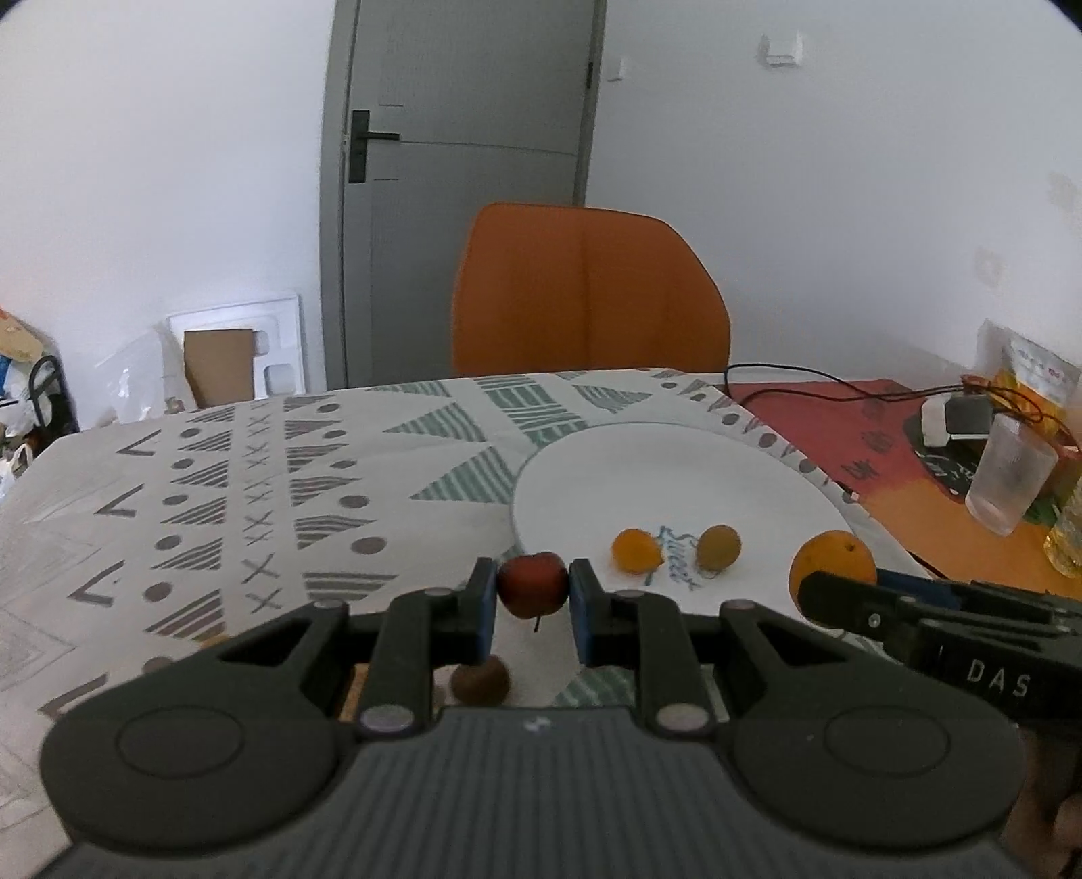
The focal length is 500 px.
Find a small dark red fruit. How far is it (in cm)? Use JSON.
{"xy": [531, 584], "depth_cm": 13.4}
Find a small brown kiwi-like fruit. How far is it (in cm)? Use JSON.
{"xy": [482, 685], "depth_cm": 18.9}
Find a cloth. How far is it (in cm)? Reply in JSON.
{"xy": [148, 538], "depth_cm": 23.8}
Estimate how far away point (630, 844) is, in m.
0.038
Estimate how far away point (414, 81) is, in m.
1.178
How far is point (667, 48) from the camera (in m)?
1.034
